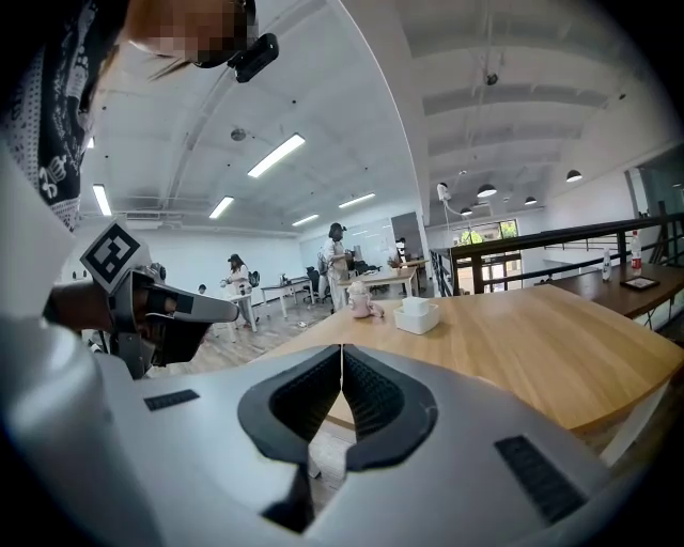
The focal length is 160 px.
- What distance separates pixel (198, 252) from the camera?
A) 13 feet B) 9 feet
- A) 13 feet
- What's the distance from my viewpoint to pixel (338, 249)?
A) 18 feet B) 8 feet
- B) 8 feet
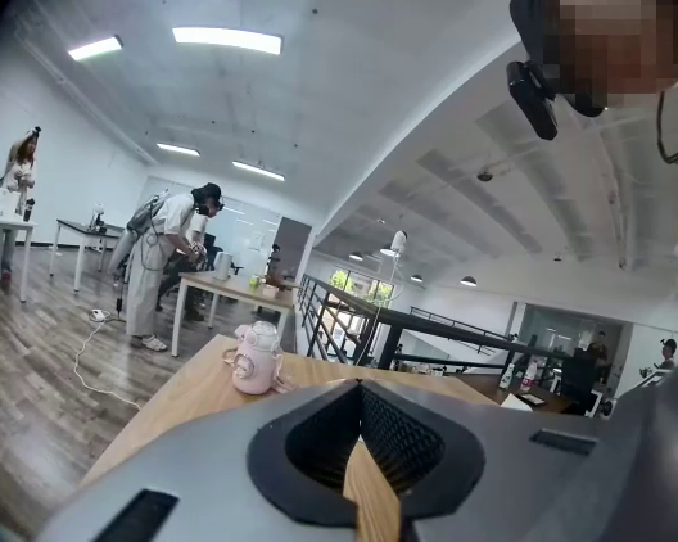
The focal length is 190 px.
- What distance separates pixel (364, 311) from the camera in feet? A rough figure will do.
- 3 feet
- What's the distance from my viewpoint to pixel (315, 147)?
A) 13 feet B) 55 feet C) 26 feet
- A) 13 feet
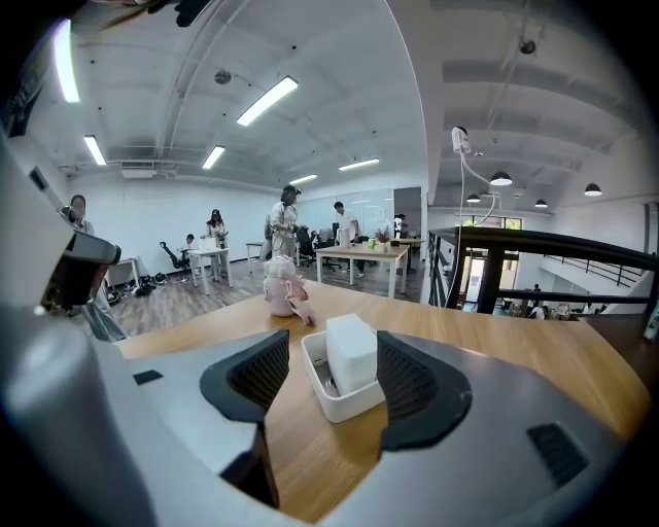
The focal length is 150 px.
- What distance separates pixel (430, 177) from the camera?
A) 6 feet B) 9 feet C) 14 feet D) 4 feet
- B) 9 feet
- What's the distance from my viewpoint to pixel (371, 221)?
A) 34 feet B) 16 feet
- B) 16 feet
